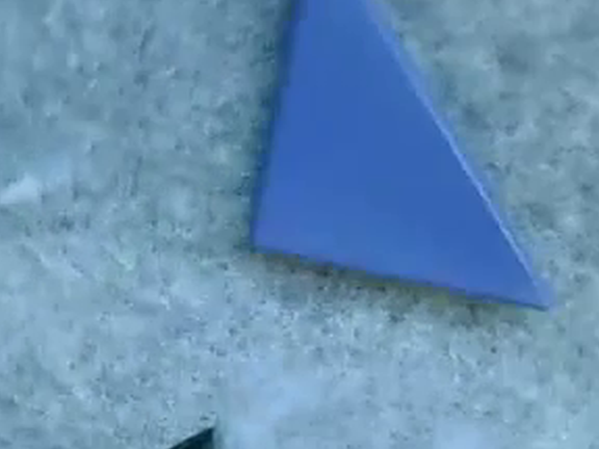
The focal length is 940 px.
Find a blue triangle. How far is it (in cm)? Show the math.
Pixel: (373, 167)
Edges: (251, 218), (433, 110)
Apparent size = sqrt((433 - 251)**2 + (218 - 110)**2) = 212 px
Real size ~ 3.0 cm
Distance = focal length * real size / apparent size = 940 * 3.0 / 212 = 13.3 cm
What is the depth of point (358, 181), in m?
0.135
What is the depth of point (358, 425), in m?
0.159
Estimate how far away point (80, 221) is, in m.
0.146
